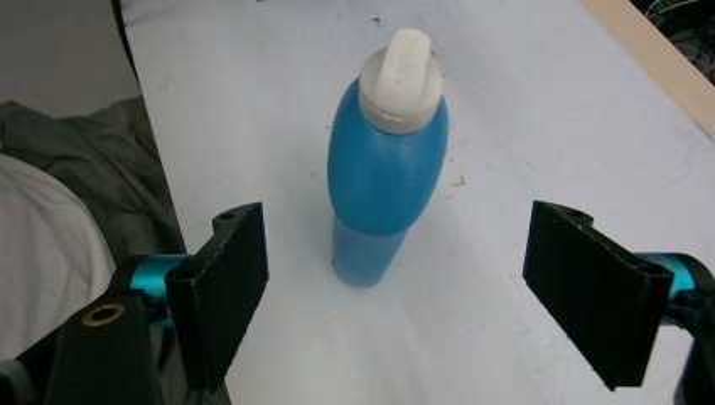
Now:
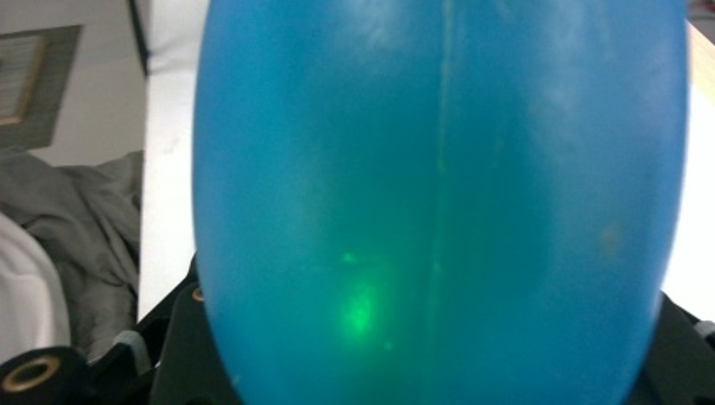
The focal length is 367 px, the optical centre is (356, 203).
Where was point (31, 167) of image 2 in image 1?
[35, 118]
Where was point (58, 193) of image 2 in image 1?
[67, 137]
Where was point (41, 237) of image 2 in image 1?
[61, 177]
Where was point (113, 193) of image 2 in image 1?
[115, 135]
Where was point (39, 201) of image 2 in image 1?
[54, 145]
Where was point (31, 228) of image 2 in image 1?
[50, 170]
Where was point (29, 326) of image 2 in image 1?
[81, 243]
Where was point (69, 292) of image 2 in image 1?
[99, 221]
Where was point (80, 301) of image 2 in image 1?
[109, 227]
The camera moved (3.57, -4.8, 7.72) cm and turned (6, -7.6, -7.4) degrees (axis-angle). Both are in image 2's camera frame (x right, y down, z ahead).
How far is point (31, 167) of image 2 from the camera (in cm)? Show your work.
Same point in image 1: (35, 118)
Lens distortion: small
Without the rotation = (35, 118) rotated by (-6, 7.6, 7.4) degrees = (127, 131)
Shift in x = 127 - 31 = 96 px
Pixels from centre = 127 - 356 = -229 px
Depth = (focal length · move right - pixels from centre · move ahead) / shift = (367 · 3.57 - (-229) · 7.72) / 96 = (1310.19 - (-1767.88)) / 96 = 3078.07 / 96 = 32.1 cm
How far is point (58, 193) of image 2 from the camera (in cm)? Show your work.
Same point in image 1: (67, 137)
Lens distortion: small
Without the rotation = (67, 137) rotated by (-6, 7.6, 7.4) degrees = (150, 150)
Shift in x = 150 - 58 = 92 px
Pixels from centre = 150 - 356 = -206 px
Depth = (focal length · move right - pixels from centre · move ahead) / shift = (367 · 3.57 - (-206) · 7.72) / 92 = (1310.19 - (-1590.32)) / 92 = 2900.51 / 92 = 31.5 cm
